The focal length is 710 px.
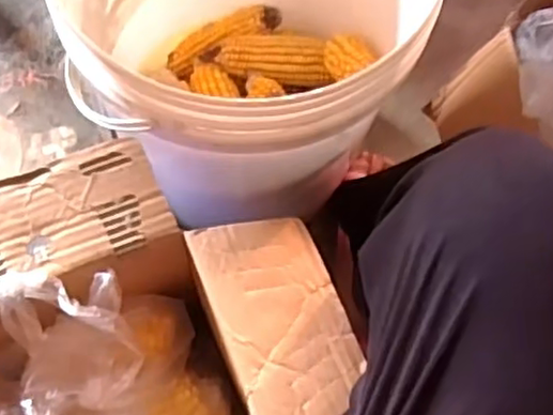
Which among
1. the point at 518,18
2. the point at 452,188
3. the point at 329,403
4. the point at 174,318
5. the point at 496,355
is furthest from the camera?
the point at 518,18

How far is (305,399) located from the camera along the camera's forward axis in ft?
1.50

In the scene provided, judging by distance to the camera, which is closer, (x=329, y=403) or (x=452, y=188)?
(x=452, y=188)

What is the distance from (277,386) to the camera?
45.7cm

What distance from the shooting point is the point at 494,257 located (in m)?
0.34

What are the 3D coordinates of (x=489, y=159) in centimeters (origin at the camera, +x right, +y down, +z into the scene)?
(10.9, -2.5, 36.5)

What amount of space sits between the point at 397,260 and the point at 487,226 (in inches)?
2.32

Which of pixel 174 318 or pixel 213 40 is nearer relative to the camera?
pixel 174 318

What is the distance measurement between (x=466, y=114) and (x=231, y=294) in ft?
1.29

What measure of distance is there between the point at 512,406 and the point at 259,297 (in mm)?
193

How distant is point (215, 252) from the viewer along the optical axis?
1.583 ft

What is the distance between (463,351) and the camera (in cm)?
34.0

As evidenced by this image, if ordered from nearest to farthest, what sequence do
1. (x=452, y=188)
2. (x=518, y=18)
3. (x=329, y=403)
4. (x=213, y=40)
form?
(x=452, y=188), (x=329, y=403), (x=518, y=18), (x=213, y=40)

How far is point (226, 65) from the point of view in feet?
2.53

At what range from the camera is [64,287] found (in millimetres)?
470

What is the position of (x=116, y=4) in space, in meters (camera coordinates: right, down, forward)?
(-0.157, -0.198, 0.684)

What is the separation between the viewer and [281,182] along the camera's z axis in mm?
700

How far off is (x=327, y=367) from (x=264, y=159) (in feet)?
0.91

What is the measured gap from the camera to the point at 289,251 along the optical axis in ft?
1.59

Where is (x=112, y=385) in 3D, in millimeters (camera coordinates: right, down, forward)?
(-115, 125, 496)

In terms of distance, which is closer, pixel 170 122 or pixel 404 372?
pixel 404 372

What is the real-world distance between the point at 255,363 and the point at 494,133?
8.26 inches

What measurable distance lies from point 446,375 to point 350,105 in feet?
0.69
